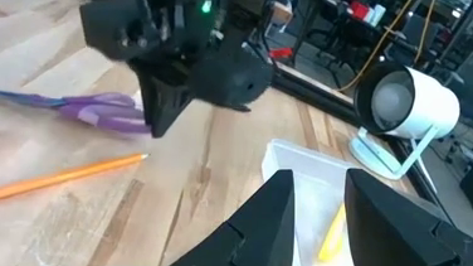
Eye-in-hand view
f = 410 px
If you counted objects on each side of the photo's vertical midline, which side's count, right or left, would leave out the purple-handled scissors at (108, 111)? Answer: right
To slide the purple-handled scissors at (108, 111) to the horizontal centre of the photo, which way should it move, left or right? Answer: right
